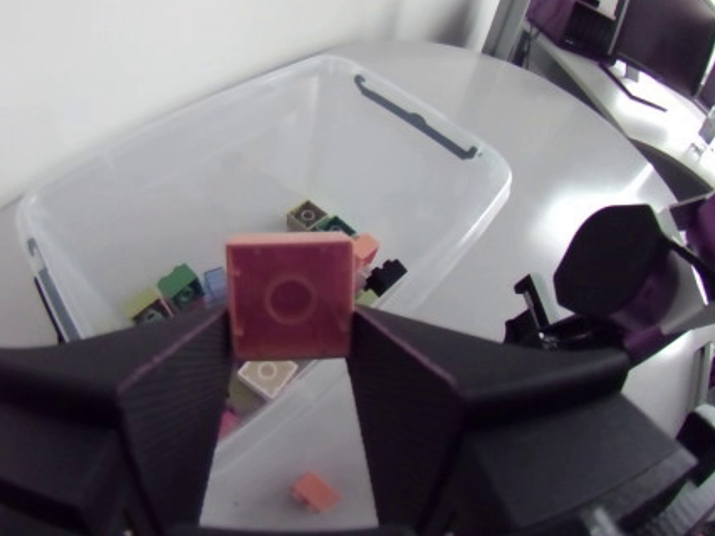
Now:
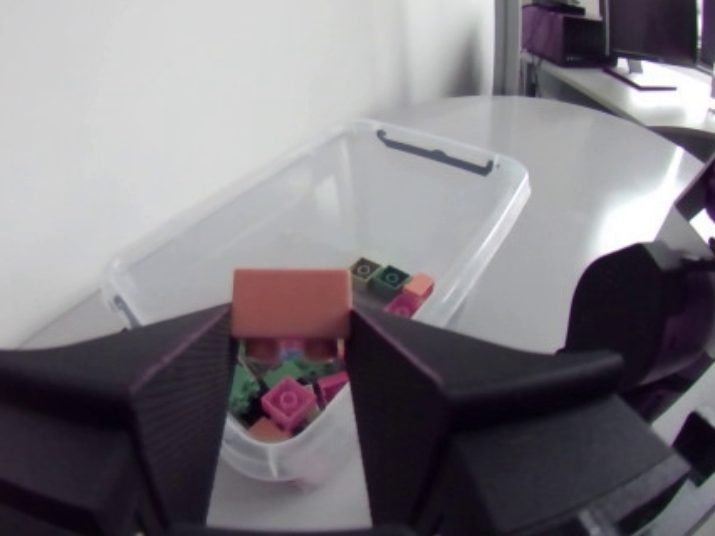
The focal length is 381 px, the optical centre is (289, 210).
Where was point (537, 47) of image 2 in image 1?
[539, 20]
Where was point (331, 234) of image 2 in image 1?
[280, 173]
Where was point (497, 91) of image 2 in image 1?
[487, 50]
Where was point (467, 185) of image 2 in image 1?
[440, 163]
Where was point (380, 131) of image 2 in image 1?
[358, 77]
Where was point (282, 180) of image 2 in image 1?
[237, 112]
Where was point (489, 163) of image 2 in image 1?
[471, 149]
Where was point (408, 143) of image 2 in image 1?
[387, 98]
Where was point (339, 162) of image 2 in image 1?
[306, 98]
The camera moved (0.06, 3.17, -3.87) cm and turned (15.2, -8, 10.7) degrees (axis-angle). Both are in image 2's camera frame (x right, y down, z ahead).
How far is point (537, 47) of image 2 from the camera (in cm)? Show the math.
Same point in image 1: (539, 20)
Lens distortion: too large to triangulate
Depth ~ 108.4 cm
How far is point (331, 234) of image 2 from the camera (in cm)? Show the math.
Same point in image 1: (280, 173)
Lens distortion: small
Without the rotation = (280, 173) rotated by (-15.2, 8, -10.7) degrees = (336, 272)
Shift in y = 272 - 234 = 38 px
Pixels from centre = 272 - 210 = 62 px
Depth = (focal length * move down - pixels from centre * move ahead) / shift = (381 * 3.17 - 62 * (-3.87)) / 38 = (1207.77 - (-239.94)) / 38 = 1447.71 / 38 = 38.1 cm
